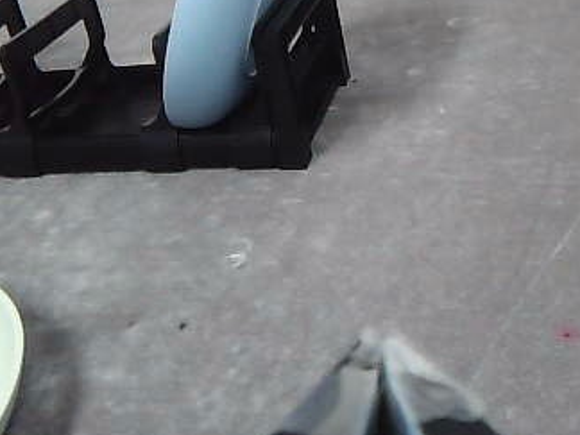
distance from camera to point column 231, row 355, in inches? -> 12.8 inches.
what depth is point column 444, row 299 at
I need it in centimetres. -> 32.3 centimetres.
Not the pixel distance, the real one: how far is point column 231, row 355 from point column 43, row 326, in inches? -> 3.7 inches.
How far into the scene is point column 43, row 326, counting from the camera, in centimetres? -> 36.8 centimetres.
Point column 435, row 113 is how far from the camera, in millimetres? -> 460 millimetres.
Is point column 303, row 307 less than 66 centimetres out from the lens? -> Yes.
